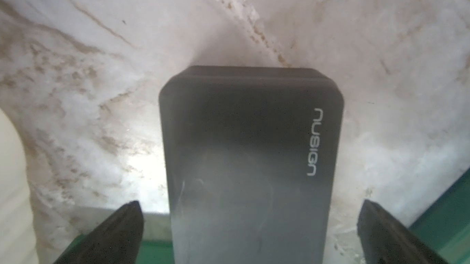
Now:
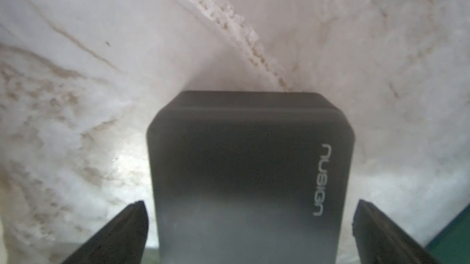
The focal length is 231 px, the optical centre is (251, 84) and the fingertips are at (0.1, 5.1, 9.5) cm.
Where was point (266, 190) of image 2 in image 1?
[264, 151]
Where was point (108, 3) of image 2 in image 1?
out of view
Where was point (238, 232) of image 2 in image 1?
[239, 190]
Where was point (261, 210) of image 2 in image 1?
[260, 169]
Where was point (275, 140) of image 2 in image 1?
[272, 105]
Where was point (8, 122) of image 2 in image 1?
[35, 93]
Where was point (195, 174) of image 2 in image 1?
[202, 135]
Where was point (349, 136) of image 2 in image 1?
[339, 101]
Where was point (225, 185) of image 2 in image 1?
[228, 146]
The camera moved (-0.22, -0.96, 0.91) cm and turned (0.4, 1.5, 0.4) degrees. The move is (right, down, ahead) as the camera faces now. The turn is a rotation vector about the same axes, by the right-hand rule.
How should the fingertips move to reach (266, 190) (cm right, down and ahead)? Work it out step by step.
Same point in image 1: (264, 151)
Lens distortion: small
Without the rotation = (264, 151) rotated by (-0.4, -1.5, -0.4) degrees = (258, 153)
Shift in y = 153 - 190 = -37 px
Pixels from centre = 153 - 84 = 69 px
Depth = (focal length · move down - pixels from centre · move ahead) / shift = (231 · (-0.96) - 69 · 0.91) / (-37) = (-221.76 - 62.79) / (-37) = -284.55 / (-37) = 7.7 cm
Right of the camera ≈ 0.5 cm
Down from the camera ≈ 3.3 cm
Offset = (right, down, depth) - fingertips = (0.5, 3.3, 7.7) - (0.1, 5.1, 9.5) = (0.4, -1.8, -1.8) cm
If I closed now, would that point be between the fingertips? no
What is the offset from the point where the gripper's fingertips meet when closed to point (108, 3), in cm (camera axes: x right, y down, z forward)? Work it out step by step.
Same point in image 1: out of view, so can't triangulate
Depth ≈ 8.7 cm
Right of the camera ≈ -5.4 cm
Down from the camera ≈ -2.8 cm
Offset = (right, down, depth) - fingertips = (-5.4, -2.8, 8.7) - (0.1, 5.1, 9.5) = (-5.5, -7.9, -0.8) cm
If I closed now, would that point be between the fingertips? no
